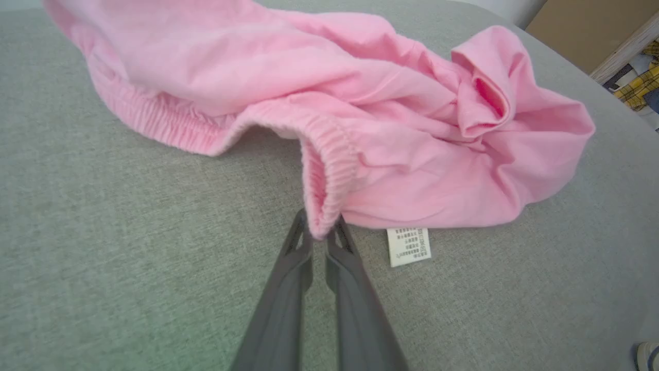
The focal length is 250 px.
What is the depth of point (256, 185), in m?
0.14
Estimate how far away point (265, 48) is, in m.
0.12
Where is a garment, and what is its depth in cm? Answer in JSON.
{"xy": [391, 93], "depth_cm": 12.6}
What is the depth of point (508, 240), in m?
0.16
